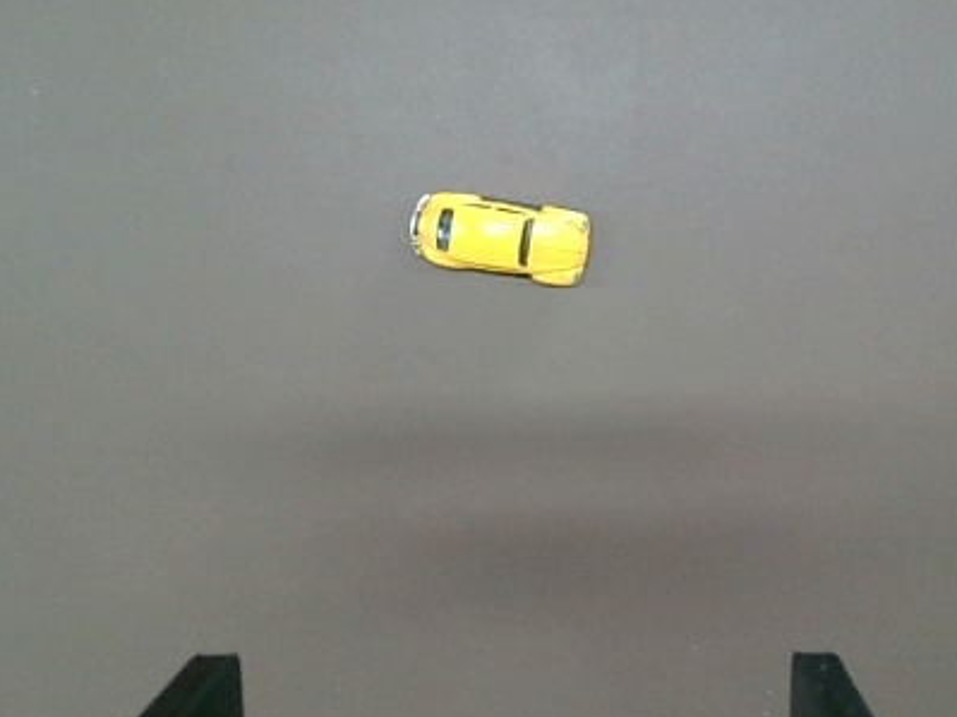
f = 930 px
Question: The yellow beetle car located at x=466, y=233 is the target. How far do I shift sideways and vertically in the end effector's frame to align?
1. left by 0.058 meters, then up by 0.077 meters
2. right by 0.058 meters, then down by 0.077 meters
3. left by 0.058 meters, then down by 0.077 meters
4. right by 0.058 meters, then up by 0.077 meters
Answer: 1

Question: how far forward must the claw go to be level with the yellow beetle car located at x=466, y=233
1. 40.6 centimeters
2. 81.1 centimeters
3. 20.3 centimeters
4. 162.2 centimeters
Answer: 1

